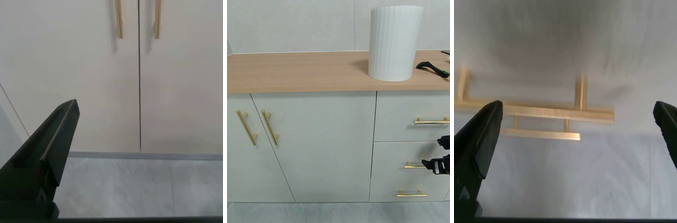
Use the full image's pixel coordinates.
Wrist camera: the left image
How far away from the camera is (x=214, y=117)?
0.591 m

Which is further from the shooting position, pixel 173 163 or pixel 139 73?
pixel 173 163

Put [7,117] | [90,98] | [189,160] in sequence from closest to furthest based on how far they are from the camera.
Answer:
1. [90,98]
2. [7,117]
3. [189,160]

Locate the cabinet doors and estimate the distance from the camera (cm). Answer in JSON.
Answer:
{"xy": [139, 80], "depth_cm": 53.9}

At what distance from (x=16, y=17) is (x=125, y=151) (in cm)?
51.8

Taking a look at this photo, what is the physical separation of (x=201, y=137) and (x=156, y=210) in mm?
300

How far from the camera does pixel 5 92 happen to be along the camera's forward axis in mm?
612

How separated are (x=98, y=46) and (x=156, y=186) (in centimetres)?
55.0

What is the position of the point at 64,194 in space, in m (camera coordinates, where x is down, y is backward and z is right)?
(0.309, -0.768, -0.173)

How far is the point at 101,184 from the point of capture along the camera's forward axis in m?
0.780

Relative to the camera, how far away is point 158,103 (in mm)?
581

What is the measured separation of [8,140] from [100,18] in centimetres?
50.0

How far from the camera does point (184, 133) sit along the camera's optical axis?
651 millimetres

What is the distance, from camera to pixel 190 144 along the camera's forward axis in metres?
0.686

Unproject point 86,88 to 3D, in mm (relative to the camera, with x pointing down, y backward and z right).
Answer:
(-63, -574, -69)

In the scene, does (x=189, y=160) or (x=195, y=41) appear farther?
(x=189, y=160)

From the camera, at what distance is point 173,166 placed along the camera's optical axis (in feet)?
2.609

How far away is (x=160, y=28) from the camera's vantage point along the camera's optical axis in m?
0.439
